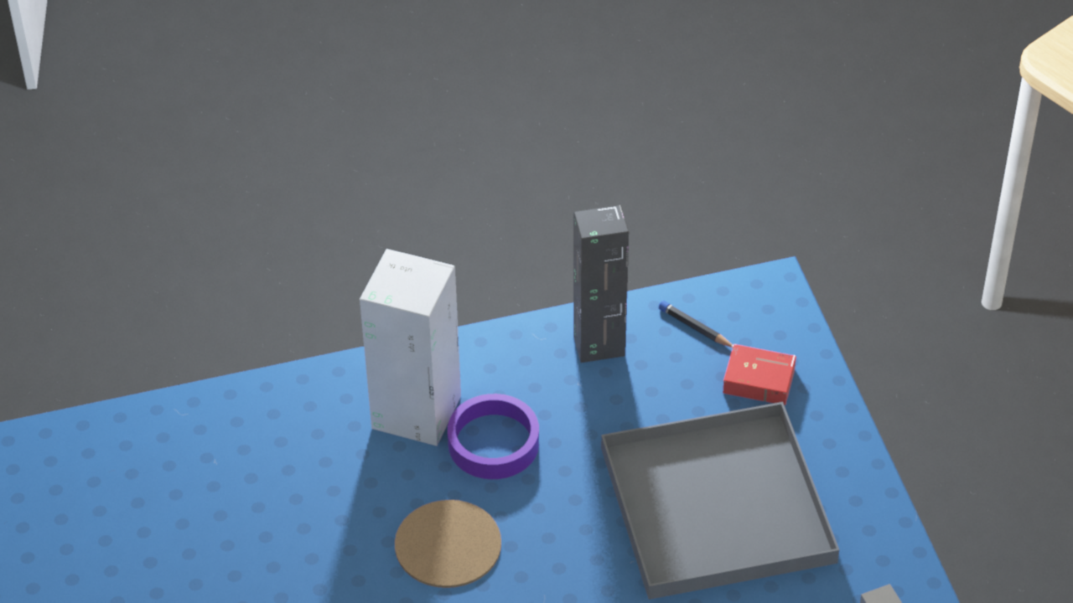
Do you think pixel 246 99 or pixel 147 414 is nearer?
pixel 147 414

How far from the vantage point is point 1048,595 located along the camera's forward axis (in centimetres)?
318.9

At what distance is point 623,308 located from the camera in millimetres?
2539

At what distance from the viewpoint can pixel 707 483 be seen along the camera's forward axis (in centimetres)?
247.7

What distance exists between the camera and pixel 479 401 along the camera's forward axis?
2.525 m

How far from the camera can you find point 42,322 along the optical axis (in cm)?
352.3

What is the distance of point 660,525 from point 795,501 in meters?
0.137

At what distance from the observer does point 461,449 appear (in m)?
2.483

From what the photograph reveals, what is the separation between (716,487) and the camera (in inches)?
97.42

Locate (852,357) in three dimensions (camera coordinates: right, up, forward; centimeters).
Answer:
(43.8, -7.7, 346.5)

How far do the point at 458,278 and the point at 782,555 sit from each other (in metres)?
1.240

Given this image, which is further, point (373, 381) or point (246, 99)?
point (246, 99)

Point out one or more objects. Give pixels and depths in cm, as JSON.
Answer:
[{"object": "pencil", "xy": [693, 323], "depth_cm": 261.3}, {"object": "box", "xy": [412, 346], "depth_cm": 241.4}]

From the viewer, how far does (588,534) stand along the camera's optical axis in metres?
2.440

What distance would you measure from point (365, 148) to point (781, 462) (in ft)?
4.635

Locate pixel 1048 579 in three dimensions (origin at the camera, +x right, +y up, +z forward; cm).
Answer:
(65.8, -35.7, 320.7)

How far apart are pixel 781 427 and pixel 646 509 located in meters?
0.174
